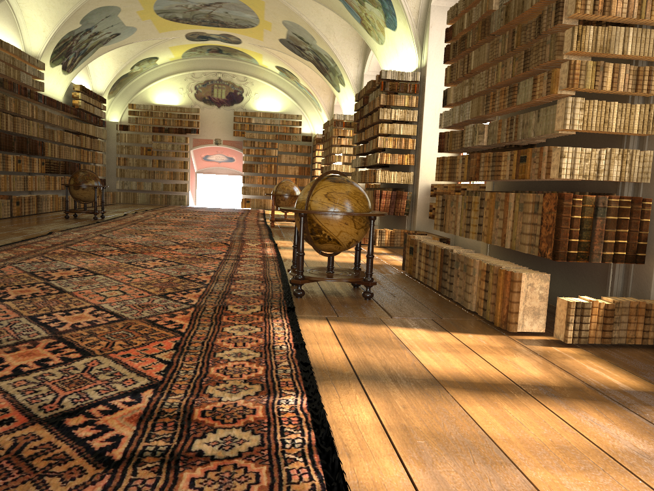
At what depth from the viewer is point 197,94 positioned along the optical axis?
2927 cm

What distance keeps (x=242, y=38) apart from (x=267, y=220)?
9.26m

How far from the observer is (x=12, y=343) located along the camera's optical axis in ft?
13.4

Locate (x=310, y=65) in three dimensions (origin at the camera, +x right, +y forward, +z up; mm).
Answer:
(-670, 23968, 7401)

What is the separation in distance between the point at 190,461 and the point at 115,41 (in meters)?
23.5

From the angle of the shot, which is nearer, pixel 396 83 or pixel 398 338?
pixel 398 338

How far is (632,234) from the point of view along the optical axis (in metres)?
5.06

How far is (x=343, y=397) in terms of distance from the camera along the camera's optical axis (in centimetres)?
341

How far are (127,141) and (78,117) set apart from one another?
16.9ft

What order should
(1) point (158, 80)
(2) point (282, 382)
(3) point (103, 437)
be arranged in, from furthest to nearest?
(1) point (158, 80) → (2) point (282, 382) → (3) point (103, 437)

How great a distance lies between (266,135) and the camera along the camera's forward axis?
2906 cm

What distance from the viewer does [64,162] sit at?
21.4 m

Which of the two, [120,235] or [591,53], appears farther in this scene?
[120,235]

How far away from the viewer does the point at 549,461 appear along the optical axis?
271 cm

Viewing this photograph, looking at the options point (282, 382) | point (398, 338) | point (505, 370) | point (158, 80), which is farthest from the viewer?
point (158, 80)

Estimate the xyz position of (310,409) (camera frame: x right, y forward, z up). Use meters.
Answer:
(-0.09, 3.14, -0.90)

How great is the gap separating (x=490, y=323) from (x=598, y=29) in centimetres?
276

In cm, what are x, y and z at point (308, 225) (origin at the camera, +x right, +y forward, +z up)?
(-20, 647, 22)

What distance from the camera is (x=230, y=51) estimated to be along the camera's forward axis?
1091 inches

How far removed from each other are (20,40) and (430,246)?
17114 mm

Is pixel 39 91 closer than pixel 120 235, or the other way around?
pixel 120 235

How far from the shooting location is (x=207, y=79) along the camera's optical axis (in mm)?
29228

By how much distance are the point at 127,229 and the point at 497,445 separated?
1222cm
